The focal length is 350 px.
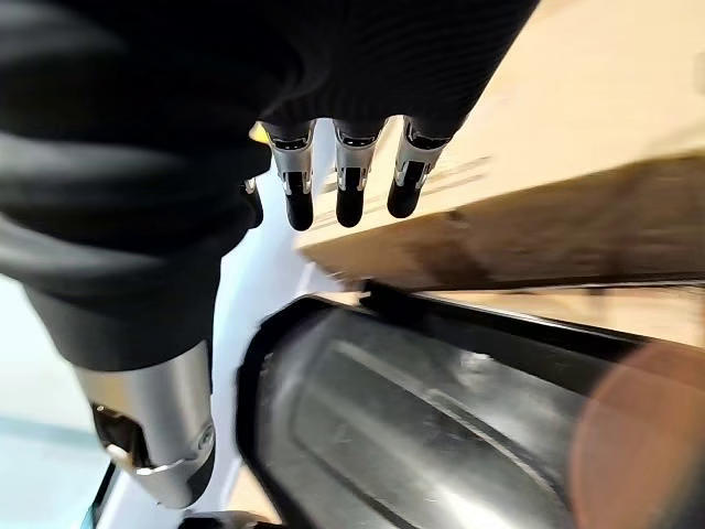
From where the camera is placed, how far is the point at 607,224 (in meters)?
0.119

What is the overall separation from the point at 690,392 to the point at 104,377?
0.154 metres

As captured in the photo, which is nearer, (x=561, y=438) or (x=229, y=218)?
(x=229, y=218)

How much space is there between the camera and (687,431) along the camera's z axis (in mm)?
99

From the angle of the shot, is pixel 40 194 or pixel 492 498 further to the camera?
pixel 492 498

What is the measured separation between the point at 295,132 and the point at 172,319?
8.0cm

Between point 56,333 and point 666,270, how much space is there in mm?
175

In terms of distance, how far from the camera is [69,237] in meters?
0.047

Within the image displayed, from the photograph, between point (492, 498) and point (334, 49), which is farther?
point (492, 498)

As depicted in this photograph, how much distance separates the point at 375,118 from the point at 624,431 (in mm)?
120

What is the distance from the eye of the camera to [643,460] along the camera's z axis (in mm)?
101

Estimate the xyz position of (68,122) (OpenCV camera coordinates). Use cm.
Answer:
(-3.1, -1.8, 4.0)

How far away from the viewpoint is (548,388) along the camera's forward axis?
0.414 ft

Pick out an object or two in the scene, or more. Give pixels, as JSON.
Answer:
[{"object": "carton", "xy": [573, 165]}]

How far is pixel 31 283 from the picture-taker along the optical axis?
0.048m

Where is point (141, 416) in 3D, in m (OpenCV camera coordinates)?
(-0.038, 0.026, 0.069)

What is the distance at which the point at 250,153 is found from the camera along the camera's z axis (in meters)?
0.058

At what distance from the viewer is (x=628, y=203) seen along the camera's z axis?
0.110m
